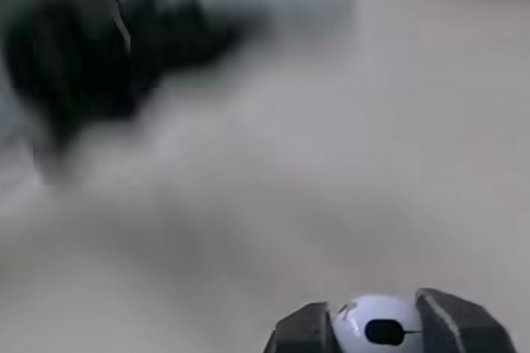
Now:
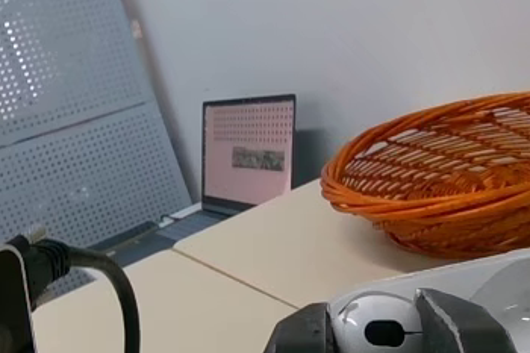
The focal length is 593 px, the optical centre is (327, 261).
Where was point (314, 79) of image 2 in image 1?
out of view
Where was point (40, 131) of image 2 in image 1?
out of view
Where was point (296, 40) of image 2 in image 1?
out of view
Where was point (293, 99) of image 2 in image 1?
out of view
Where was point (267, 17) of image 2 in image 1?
out of view
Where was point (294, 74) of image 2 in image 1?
out of view
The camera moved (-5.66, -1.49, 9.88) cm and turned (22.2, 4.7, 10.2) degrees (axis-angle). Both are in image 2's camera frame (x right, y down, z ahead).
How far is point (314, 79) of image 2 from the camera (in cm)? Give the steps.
Match in image 1: out of view, so can't triangulate
Depth ~ 93.9 cm
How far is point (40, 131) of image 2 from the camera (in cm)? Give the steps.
Match in image 1: out of view, so can't triangulate
Depth ~ 132.8 cm
